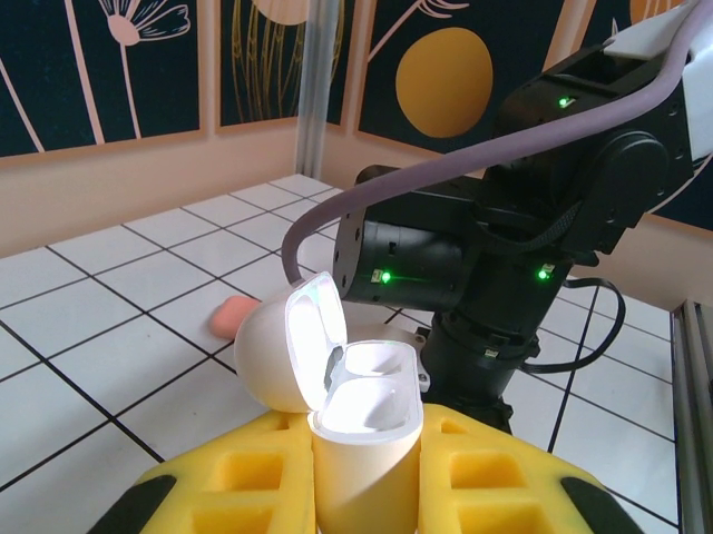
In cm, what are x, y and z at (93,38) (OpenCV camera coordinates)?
(-31.0, -27.4, 51.7)

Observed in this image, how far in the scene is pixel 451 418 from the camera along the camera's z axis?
8.1 centimetres

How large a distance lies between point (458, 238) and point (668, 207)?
0.609 meters

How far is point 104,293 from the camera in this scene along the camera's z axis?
0.481 meters

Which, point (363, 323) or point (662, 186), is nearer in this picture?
point (662, 186)

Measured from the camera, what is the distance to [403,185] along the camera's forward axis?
138mm

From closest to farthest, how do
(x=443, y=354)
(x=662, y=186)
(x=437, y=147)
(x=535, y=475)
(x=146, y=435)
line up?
(x=535, y=475)
(x=662, y=186)
(x=443, y=354)
(x=146, y=435)
(x=437, y=147)

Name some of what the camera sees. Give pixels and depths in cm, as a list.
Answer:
- charging case (361, 429): 7.9 cm

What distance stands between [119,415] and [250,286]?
0.218 m

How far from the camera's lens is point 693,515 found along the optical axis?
1.120ft

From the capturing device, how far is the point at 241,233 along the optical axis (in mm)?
654

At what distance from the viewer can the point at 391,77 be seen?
806mm

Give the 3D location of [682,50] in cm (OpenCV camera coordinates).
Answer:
(13.2, -8.8, 17.5)

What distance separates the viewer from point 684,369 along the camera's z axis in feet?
1.690

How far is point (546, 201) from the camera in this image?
204 mm

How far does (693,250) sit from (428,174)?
0.711m

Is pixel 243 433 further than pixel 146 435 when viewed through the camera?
No

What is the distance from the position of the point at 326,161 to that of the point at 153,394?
0.673 metres
